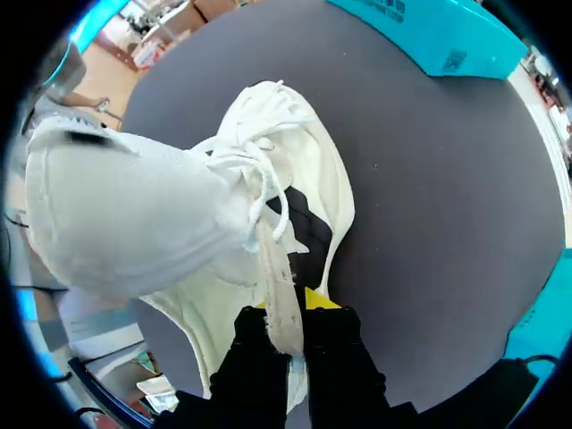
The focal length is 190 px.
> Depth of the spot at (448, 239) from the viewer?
5.8 in
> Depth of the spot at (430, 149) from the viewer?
6.2 in
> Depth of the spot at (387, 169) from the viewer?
6.6 in
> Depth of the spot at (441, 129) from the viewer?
6.1 in
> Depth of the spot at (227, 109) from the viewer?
8.5 in
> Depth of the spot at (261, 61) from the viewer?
8.4 in
